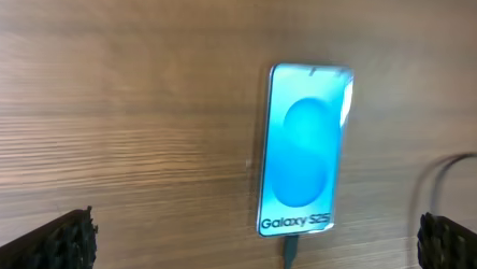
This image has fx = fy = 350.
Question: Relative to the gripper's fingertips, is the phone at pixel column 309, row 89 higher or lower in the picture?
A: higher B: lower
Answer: A

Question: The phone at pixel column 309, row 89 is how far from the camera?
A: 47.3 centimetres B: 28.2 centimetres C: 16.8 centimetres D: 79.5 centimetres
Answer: B

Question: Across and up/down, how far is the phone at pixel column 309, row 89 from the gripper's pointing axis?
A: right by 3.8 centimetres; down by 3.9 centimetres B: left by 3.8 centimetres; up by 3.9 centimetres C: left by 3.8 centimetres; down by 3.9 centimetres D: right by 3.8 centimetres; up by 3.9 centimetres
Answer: A

